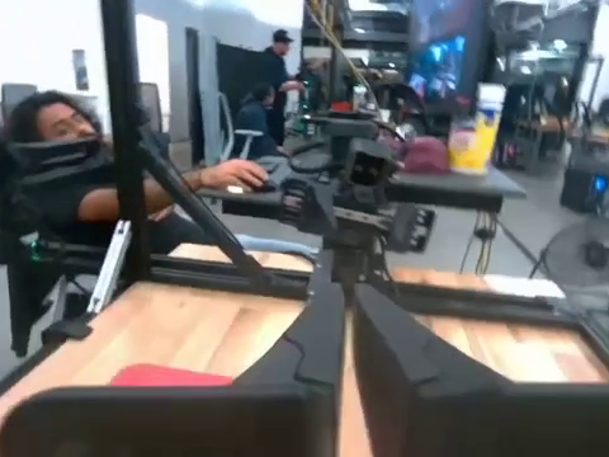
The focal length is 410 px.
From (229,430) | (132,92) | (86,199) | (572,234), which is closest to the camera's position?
(229,430)

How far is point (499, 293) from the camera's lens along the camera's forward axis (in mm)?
705

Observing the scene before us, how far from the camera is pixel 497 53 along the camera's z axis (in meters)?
1.000

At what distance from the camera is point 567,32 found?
428.9 cm

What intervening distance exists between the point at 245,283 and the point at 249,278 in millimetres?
11

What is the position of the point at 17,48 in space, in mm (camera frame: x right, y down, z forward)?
(-2409, -1506, 3439)

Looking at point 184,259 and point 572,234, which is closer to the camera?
point 184,259

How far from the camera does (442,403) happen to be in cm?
5.2

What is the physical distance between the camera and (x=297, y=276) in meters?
0.721

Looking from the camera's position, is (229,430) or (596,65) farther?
(596,65)

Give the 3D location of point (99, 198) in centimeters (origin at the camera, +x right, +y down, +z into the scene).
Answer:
(-42.0, -6.1, 84.4)

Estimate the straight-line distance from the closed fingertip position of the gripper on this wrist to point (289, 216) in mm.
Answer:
383

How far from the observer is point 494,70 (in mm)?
1011

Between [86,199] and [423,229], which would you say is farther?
[86,199]

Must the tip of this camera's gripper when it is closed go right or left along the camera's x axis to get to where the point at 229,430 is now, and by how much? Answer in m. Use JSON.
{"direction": "left", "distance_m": 0.018}

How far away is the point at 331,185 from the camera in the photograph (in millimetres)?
486

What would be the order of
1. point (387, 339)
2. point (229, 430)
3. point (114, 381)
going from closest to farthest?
point (229, 430), point (387, 339), point (114, 381)

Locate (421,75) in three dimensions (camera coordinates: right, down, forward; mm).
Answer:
(325, -423, 1131)

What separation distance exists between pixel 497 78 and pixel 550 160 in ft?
13.843

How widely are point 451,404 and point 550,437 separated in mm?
15

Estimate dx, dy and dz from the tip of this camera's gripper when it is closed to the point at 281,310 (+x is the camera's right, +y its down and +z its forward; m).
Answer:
(-0.049, 0.109, 0.536)

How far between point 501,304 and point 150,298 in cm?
57.9

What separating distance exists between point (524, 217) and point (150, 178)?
3.924 metres

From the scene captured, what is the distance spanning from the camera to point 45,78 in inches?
143.49

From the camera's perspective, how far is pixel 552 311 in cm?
66.1

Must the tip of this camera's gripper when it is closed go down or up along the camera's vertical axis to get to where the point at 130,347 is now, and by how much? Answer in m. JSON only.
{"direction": "down", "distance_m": 0.136}

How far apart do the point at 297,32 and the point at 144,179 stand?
4.135m
